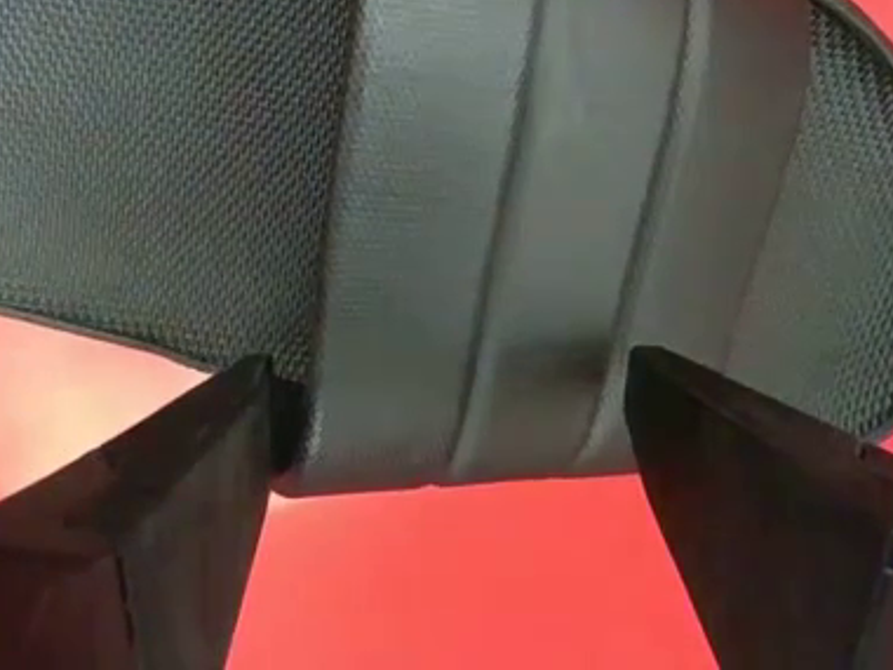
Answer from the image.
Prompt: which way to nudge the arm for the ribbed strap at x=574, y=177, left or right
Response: Right.

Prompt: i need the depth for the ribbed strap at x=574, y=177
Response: Estimated at 4.0 inches.

